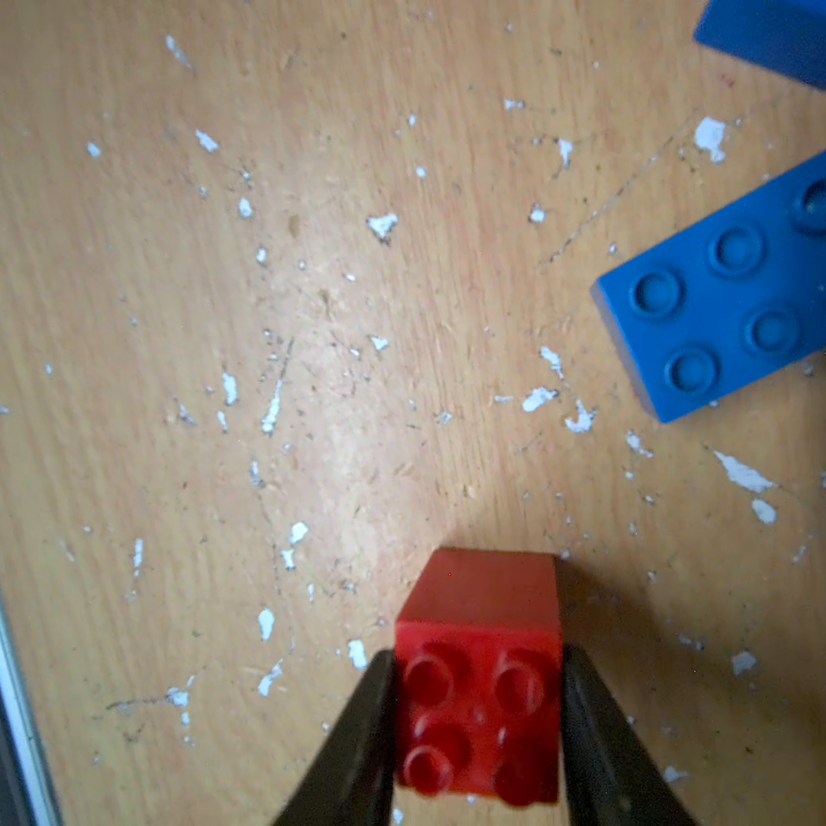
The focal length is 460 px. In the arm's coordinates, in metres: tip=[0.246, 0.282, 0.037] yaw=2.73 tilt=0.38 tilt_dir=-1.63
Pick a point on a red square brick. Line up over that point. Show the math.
Red square brick: at (481, 714)
Where the gripper would land: (469, 673)
Error right in the image ≈ 0.004 m
Error up in the image ≈ -0.001 m
Image right, in the arm's axes = (cos(yaw), sin(yaw)) = (cos(2.73), sin(2.73)) = (-0.916, 0.400)
Image up, in the arm's axes = (-sin(yaw), cos(yaw)) = (-0.400, -0.916)
Move = error right × image right + error up × image up = 0.004 × (-0.916, 0.400) + (-0.001) × (-0.400, -0.916) = (-0.003, 0.003) m
New position = tip + move = (0.246, 0.282) + (-0.003, 0.003) = (0.243, 0.285) m
Length of the move = √((-0.003)² + 0.003²) = 0.004 m
Lined up before moving (within 0.02 m)? 0.004 < 0.02, so yes
